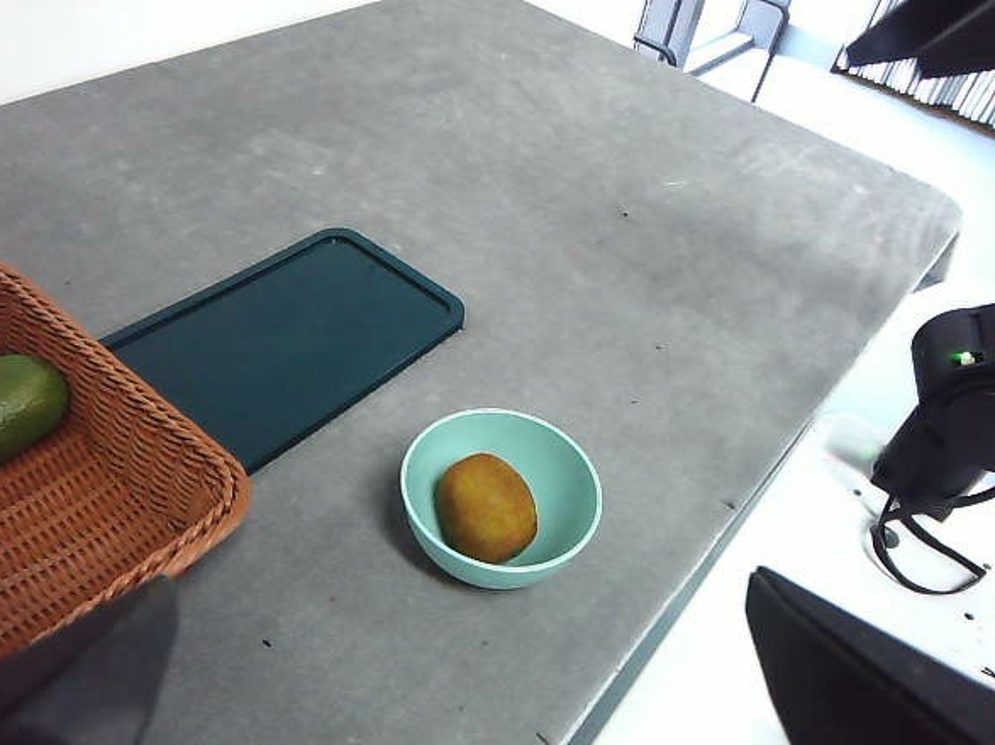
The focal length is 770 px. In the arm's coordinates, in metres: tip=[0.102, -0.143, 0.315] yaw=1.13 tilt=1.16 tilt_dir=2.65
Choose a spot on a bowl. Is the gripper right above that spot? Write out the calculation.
Bowl: at (555, 542)
Where the gripper would land: below the picture
Gap right in the picture ~ 0.081 m
Gap up in the picture ~ 0.210 m
Picture right, in the arm's axes = (cos(yaw), sin(yaw)) = (cos(1.13), sin(1.13)) = (0.427, 0.904)
Picture up, in the arm's axes = (-sin(yaw), cos(yaw)) = (-0.904, 0.427)
Move = gap right * picture right + gap up * picture up = 0.081 * (0.427, 0.904) + 0.210 * (-0.904, 0.427) = (-0.155, 0.163) m
New position = tip + move = (0.102, -0.143) + (-0.155, 0.163) = (-0.053, 0.020) m
Distance to move = sqrt((-0.155)**2 + 0.163**2) = 0.225 m
Lined up (within 0.02 m)? 0.225 >= 0.02, so no
